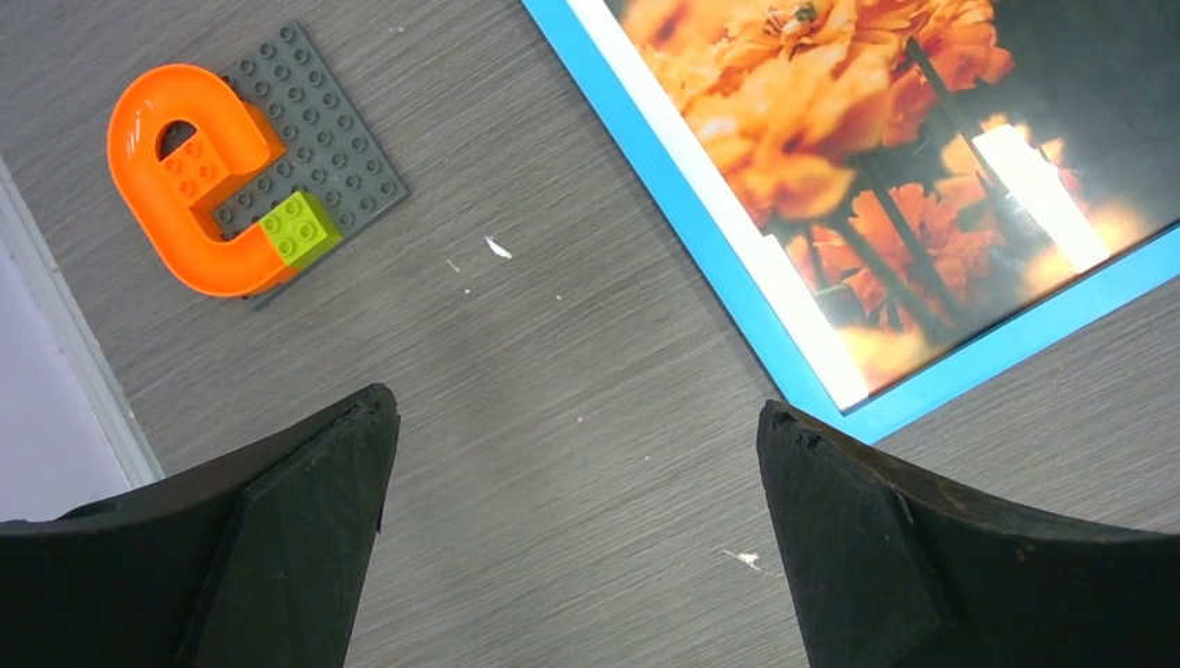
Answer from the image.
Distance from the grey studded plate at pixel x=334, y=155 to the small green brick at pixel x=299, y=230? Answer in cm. 5.2 centimetres
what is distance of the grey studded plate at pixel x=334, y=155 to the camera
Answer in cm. 35.6 centimetres
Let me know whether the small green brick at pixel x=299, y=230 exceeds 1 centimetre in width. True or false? True
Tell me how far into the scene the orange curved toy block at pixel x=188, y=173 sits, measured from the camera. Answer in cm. 35.0 centimetres
